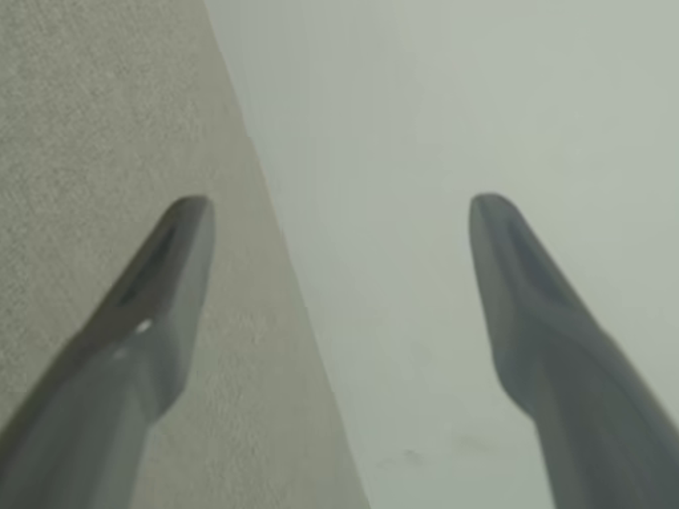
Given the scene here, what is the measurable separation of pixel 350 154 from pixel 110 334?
0.626 metres

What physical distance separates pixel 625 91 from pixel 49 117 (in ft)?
1.835

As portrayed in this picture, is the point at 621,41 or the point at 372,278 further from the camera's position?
the point at 372,278

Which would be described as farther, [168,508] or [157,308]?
[168,508]

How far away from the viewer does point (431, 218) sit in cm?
73.2

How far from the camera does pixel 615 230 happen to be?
0.717 meters

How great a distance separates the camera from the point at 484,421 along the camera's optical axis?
0.924 meters

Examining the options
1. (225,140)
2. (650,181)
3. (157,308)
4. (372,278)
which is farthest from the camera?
(372,278)

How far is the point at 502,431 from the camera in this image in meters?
0.930

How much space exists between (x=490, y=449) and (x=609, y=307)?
0.296 meters

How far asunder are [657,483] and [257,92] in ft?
2.079

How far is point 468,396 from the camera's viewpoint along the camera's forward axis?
89.8cm

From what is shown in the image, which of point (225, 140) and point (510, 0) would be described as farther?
point (510, 0)

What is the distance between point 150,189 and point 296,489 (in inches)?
9.50

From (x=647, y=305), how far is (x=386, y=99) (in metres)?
0.410

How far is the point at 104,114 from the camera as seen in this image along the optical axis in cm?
26.3

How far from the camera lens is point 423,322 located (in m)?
0.825

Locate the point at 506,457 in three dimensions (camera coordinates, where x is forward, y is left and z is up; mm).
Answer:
(965, -239, -290)

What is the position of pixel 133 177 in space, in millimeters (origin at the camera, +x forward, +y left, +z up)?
(279, 89, 33)

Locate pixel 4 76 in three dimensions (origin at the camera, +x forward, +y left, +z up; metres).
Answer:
(0.209, 0.110, 0.058)

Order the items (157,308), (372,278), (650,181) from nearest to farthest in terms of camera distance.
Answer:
(157,308) < (650,181) < (372,278)

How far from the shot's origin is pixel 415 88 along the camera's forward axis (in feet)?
2.093

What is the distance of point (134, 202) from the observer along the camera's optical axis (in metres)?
0.280
